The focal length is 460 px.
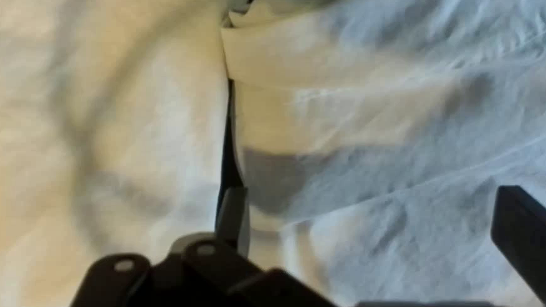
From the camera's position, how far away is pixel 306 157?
0.583 feet

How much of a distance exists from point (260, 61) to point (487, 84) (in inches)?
3.67

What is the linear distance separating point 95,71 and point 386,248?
0.151 metres

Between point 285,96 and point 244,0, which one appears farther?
point 244,0

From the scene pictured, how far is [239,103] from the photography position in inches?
6.76

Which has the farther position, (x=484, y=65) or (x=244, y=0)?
(x=244, y=0)

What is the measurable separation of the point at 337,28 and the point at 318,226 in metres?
0.084

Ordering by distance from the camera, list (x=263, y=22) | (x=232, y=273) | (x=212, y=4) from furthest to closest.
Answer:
(x=212, y=4) → (x=263, y=22) → (x=232, y=273)

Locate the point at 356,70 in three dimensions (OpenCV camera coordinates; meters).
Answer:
(0.030, -0.031, 0.165)

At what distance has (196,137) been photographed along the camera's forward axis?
20.5cm

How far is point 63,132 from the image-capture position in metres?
0.197

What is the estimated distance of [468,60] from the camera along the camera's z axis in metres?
0.176

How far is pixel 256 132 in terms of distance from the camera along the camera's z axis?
0.570ft

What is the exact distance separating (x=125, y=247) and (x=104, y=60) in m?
0.081

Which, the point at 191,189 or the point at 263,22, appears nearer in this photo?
the point at 263,22

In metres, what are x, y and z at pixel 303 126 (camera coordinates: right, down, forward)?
(0.012, -0.010, 0.173)

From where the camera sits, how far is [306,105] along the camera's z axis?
0.170 metres

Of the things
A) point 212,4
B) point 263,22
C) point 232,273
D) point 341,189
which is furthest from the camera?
point 212,4

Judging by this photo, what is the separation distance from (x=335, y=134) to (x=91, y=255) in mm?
116

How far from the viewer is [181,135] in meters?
0.204

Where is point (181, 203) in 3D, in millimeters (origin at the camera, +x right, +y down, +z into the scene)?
(-40, 22, 202)

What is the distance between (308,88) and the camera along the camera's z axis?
0.167m

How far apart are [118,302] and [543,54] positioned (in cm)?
18.4
